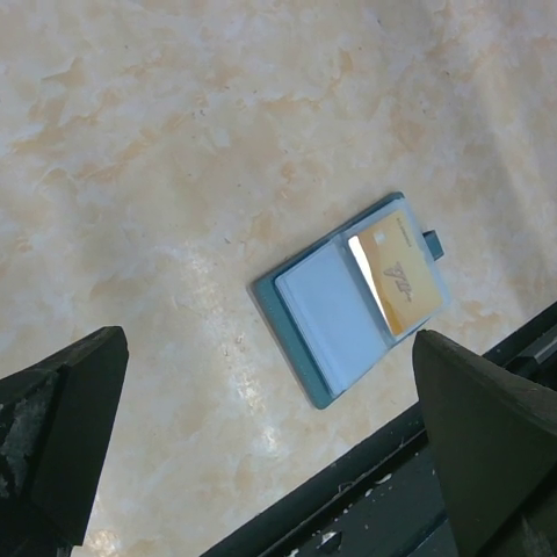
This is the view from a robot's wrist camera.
### What's the lateral misalignment of the gold card relative to the jaws in mm?
right 94

### How far is the gold card beyond where the jaws currently end, along the gripper axis in mm?
181

